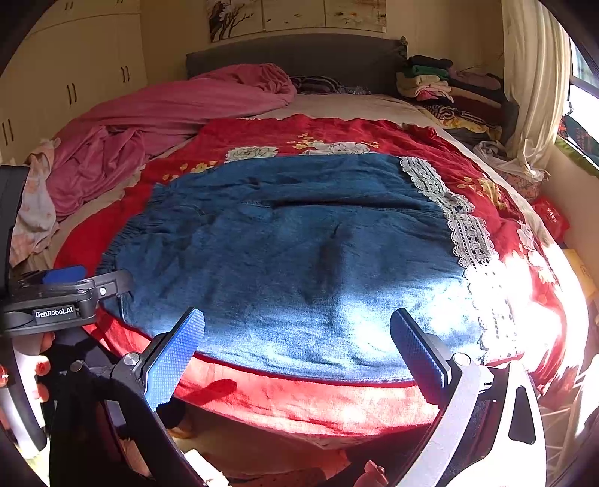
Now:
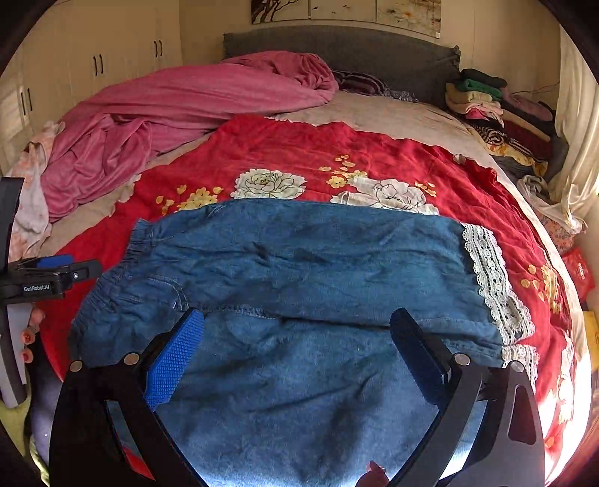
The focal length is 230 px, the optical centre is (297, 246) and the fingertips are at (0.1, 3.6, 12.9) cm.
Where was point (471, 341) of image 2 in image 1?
[414, 209]
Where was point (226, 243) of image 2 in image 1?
[228, 181]
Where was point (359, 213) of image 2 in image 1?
[318, 157]
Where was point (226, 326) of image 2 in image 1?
[237, 210]
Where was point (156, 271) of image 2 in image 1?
[179, 201]
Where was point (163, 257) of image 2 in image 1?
[182, 195]
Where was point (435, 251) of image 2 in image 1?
[377, 171]
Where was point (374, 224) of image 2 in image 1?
[329, 161]
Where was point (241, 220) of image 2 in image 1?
[236, 169]
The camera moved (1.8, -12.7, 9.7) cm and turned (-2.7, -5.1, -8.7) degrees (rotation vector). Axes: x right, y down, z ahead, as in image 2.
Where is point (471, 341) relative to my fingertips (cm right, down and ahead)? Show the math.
In image 1: (414, 209)
Lens distortion: too large to triangulate
Depth ≈ 15.6 cm
Right of the camera ≈ 16.3 cm
Down from the camera ≈ 8.9 cm
From the fingertips = (right, down, depth) − fingertips = (16.3, 8.9, 15.6) − (0.1, 3.6, 12.9) = (16.2, 5.3, 2.7) cm
Between the fingers? no
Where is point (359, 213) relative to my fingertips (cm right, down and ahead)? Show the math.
In image 1: (318, 157)
Lens distortion: too large to triangulate
Depth ≈ 28.4 cm
Right of the camera ≈ 8.0 cm
Down from the camera ≈ -4.2 cm
From the fingertips = (right, down, depth) − fingertips = (8.0, -4.2, 28.4) − (0.1, 3.6, 12.9) = (7.9, -7.8, 15.5) cm
Between the fingers? no
